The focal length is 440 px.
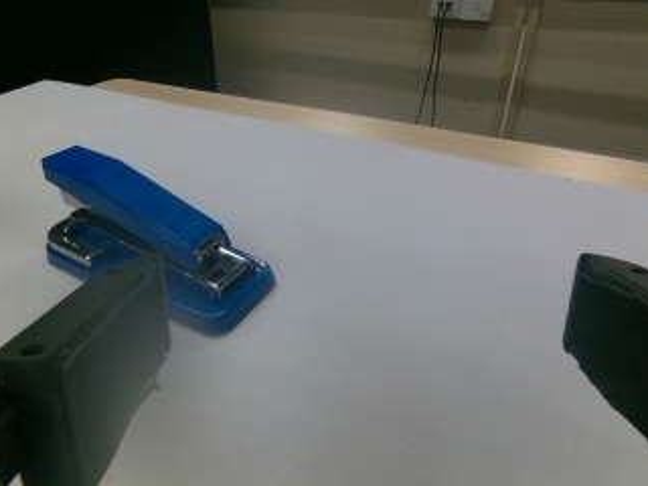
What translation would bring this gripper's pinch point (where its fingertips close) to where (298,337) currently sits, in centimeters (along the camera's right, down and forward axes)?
(-2.1, 3.7, 8.9)

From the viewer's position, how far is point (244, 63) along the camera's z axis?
5.241 feet

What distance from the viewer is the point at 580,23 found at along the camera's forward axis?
116.8cm

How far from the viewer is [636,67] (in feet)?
3.830

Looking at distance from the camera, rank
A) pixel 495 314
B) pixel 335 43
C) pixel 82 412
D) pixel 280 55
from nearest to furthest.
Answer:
pixel 82 412, pixel 495 314, pixel 335 43, pixel 280 55

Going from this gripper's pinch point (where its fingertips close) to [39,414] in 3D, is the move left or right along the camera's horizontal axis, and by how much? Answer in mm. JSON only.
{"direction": "left", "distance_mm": 47}

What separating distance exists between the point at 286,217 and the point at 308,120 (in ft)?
0.740

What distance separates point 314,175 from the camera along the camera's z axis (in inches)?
12.87

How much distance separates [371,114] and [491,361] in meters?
1.407

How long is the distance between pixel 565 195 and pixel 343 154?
16.3cm

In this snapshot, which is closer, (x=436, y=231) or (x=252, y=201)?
(x=436, y=231)

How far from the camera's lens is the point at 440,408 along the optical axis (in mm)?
170

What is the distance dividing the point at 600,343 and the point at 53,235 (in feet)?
0.856

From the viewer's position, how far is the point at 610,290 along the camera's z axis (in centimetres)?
8.1

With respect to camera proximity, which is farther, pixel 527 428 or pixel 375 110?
pixel 375 110

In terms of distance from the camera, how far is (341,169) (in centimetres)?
33.4

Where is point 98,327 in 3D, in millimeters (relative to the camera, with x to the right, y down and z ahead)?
(-35, 13, 68)

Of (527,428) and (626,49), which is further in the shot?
(626,49)

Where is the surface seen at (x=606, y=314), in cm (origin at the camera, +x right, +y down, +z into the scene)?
(5.3, 1.4, 8.3)

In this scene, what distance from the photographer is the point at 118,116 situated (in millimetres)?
438

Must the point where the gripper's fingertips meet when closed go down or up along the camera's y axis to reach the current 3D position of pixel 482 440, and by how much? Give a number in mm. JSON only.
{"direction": "down", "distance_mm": 66}

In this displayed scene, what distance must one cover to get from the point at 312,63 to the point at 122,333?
5.090 ft

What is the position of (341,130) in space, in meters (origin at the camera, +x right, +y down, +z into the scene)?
(0.017, -0.115, 0.449)

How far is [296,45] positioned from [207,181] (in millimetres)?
1314

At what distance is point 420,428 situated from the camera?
0.164 metres

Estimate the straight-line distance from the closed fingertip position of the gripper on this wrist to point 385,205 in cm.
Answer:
18.3

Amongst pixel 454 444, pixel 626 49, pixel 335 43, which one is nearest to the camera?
pixel 454 444
